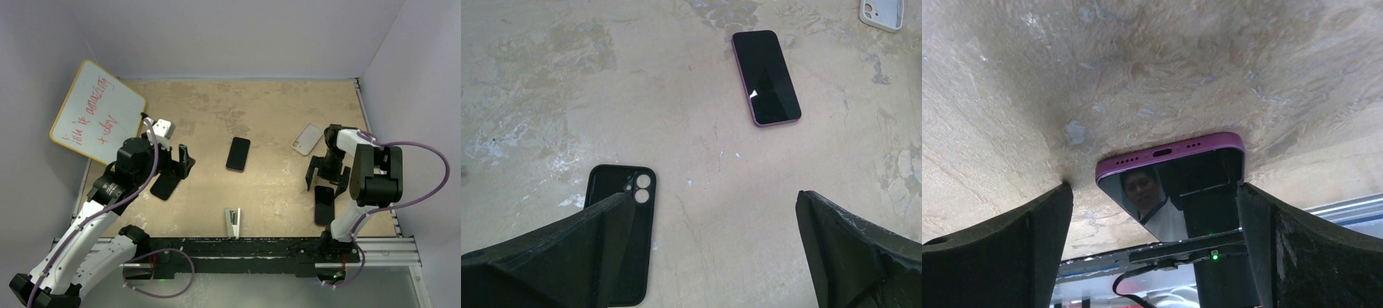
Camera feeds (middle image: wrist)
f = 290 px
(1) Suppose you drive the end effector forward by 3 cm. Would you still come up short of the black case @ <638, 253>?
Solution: yep
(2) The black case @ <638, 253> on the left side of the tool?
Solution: yep
